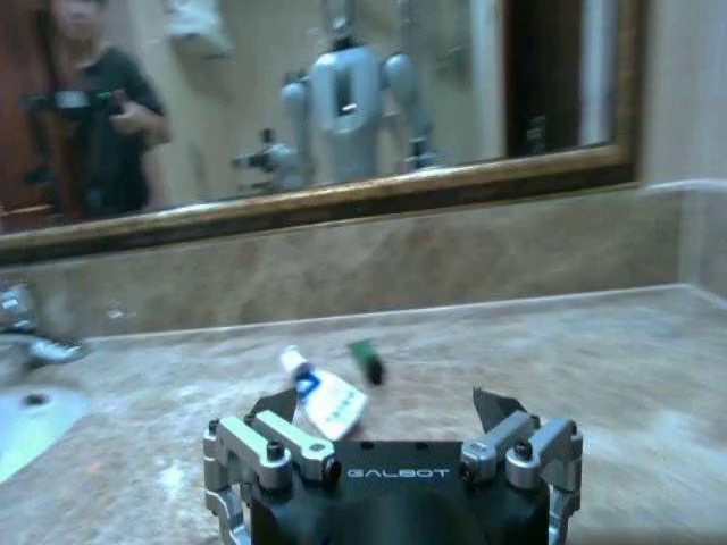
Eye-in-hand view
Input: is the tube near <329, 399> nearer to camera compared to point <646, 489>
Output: no
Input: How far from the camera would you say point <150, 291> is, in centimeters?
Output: about 70.6 cm
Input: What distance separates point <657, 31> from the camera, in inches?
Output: about 20.9 in
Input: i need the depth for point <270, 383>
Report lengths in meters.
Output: about 0.506 m
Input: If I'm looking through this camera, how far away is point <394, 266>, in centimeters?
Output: about 64.0 cm
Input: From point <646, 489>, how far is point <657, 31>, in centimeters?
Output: about 50.7 cm
